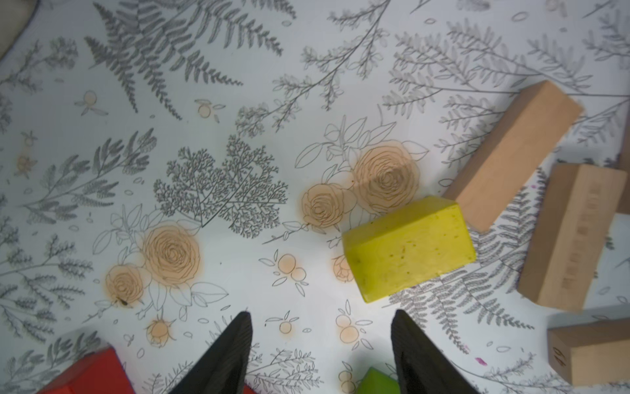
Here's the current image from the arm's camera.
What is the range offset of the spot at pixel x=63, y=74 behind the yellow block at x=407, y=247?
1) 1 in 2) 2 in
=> 1
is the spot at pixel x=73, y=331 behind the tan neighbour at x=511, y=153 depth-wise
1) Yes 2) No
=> 1
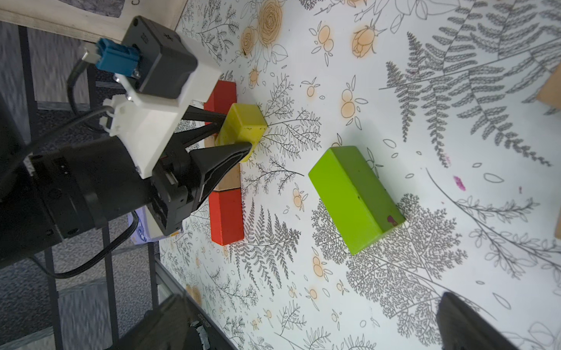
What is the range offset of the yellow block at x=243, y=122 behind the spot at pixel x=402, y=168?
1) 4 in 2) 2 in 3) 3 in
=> 1
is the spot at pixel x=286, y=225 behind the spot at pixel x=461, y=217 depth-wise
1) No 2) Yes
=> 2
